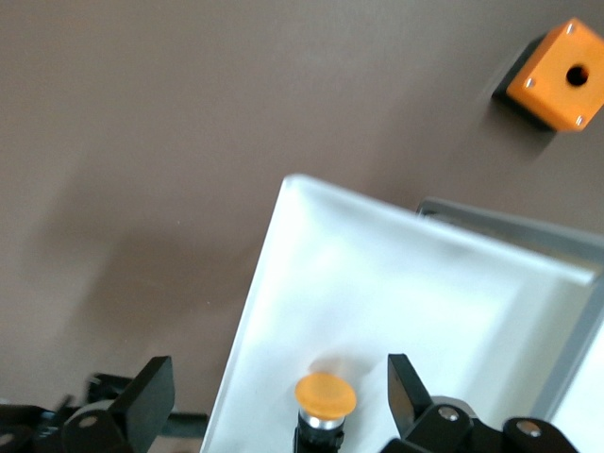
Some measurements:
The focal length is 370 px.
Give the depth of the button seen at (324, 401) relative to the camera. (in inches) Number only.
8.5
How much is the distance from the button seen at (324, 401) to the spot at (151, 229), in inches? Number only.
12.9
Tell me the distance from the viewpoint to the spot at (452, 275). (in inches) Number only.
8.6
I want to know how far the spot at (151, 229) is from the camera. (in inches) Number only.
17.9
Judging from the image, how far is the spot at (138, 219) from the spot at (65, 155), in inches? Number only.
4.5
